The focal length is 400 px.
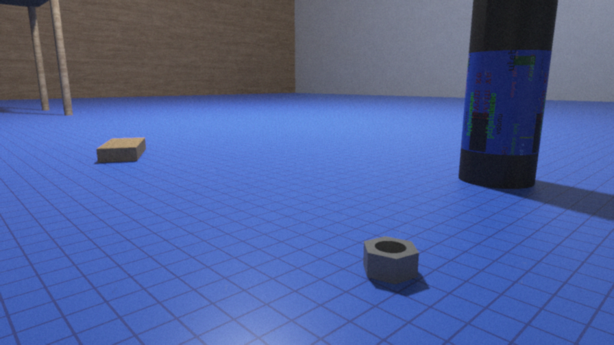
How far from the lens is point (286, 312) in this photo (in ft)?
0.714

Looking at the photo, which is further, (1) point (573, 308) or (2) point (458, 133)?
(2) point (458, 133)

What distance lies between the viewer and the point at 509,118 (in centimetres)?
45.2

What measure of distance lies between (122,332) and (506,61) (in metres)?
0.441

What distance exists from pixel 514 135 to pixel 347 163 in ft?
0.775

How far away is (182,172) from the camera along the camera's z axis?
553 millimetres

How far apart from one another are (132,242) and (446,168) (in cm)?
43.6

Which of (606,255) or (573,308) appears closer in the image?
(573,308)

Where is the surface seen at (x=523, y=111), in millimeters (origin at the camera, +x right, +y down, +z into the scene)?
(241, -68, 449)

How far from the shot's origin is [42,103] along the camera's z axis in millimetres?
1765

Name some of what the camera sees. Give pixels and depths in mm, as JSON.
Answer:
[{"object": "box", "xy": [121, 150], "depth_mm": 625}, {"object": "nut", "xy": [390, 263], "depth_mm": 246}]

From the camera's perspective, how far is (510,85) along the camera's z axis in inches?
17.50

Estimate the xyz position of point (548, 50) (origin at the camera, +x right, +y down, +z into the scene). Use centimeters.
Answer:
(26.5, -13.4, 44.3)

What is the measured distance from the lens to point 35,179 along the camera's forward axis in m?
0.514

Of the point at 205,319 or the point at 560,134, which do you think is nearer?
the point at 205,319

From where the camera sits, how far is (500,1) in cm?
43.5

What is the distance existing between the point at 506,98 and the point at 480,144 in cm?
5.9

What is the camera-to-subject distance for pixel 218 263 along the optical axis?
0.277 m
